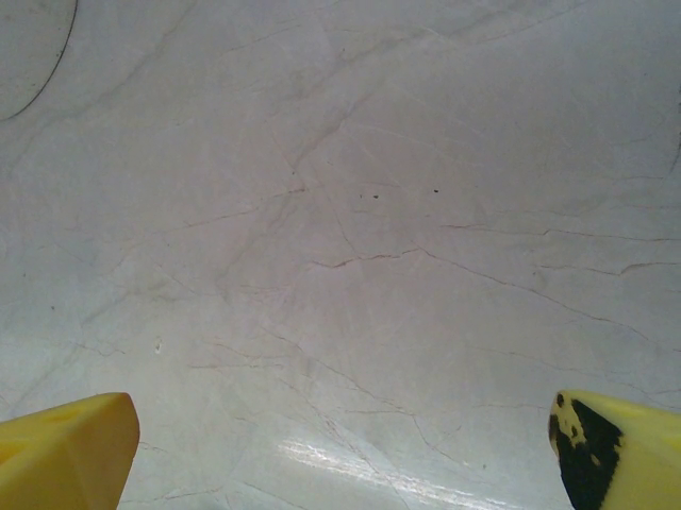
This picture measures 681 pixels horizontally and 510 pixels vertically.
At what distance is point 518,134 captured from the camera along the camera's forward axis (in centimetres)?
20.3

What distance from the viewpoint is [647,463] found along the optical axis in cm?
6.5

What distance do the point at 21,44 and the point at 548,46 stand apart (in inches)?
16.76

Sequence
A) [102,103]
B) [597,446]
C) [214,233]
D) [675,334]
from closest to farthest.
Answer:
[597,446] → [675,334] → [214,233] → [102,103]

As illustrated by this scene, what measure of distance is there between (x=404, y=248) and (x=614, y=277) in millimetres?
96

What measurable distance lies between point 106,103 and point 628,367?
0.410m

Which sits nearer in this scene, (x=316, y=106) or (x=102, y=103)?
(x=316, y=106)

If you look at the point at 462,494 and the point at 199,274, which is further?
the point at 199,274

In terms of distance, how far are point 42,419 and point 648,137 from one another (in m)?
0.231

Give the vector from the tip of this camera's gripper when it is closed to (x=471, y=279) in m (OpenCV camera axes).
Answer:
(0.066, -0.023, 0.115)

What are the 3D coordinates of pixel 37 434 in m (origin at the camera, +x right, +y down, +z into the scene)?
(-0.051, 0.031, 0.071)

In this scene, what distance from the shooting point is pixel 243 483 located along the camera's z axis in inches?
10.20

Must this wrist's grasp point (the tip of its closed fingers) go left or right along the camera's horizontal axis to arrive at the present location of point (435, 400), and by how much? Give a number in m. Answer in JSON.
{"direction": "right", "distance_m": 0.049}

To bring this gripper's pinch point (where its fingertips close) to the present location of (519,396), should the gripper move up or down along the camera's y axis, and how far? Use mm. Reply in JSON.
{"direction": "down", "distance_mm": 30}

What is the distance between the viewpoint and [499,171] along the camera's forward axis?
20.6cm

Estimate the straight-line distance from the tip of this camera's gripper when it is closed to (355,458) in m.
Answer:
0.154

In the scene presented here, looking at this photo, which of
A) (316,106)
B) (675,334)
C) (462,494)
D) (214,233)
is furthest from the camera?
(214,233)

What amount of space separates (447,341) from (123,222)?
10.47 inches

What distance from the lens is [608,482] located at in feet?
0.242

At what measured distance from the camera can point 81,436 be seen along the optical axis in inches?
2.95

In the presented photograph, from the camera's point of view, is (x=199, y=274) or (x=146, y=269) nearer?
(x=199, y=274)

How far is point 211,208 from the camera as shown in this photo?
291 millimetres

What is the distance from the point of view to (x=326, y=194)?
25.0 cm

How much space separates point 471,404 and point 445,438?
0.022m

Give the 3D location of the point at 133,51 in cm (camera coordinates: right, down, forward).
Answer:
(-16.9, -17.2, 34.6)

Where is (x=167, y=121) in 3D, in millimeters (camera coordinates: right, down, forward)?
(-129, -104, 320)

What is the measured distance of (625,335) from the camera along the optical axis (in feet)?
0.579
